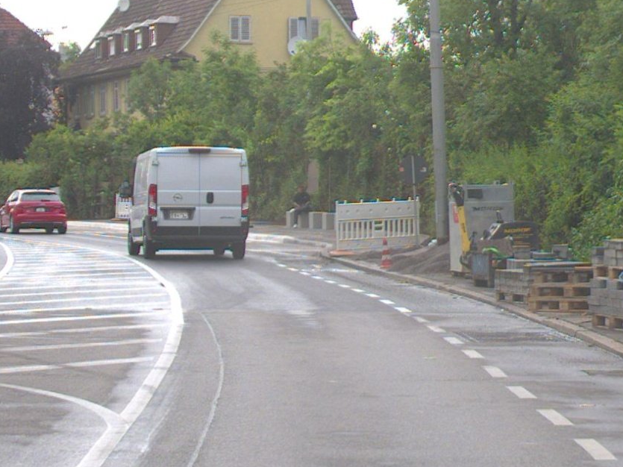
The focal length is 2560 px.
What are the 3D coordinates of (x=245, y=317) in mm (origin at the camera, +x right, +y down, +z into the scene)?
(-725, 929, 28520)

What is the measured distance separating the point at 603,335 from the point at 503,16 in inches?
1605

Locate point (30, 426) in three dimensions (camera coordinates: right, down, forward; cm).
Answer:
(-169, 115, 1548)

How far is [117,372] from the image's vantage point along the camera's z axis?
19814mm

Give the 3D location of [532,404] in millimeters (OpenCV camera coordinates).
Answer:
(1505, 1161, 17421)

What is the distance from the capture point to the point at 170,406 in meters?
16.8

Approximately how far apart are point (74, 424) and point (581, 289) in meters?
13.7

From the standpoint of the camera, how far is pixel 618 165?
3654cm

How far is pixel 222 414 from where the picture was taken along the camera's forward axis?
54.3 ft

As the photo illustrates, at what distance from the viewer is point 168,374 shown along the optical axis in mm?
19936

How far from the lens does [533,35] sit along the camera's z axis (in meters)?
64.3

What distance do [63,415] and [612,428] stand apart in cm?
345

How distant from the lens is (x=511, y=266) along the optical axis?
34913mm

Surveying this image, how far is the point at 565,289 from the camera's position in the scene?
2861 centimetres

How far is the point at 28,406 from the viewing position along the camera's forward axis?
650 inches

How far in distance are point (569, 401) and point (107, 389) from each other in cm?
331
